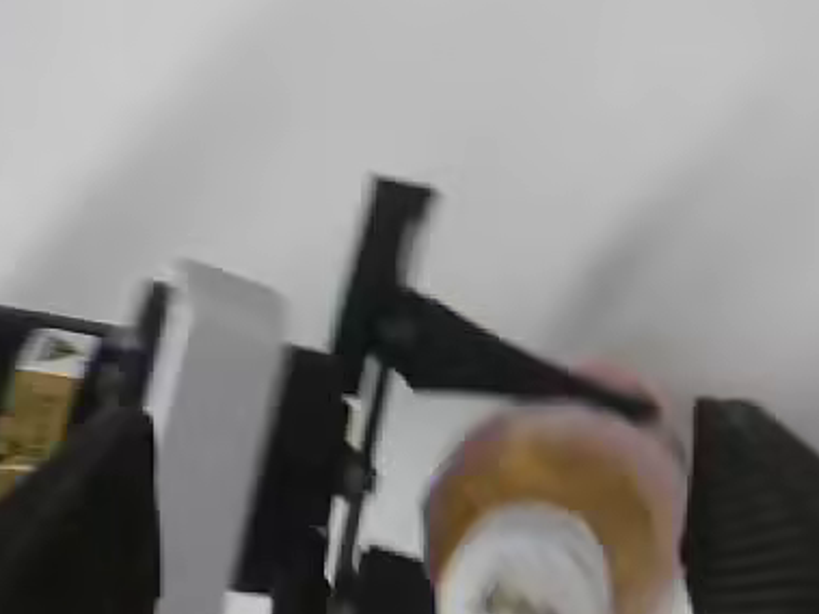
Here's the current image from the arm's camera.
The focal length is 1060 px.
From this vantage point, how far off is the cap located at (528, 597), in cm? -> Its depth is about 19.8 centimeters.
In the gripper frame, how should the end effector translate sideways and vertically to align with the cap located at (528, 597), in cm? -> The gripper should go 2.0 centimeters right and 6.5 centimeters down.
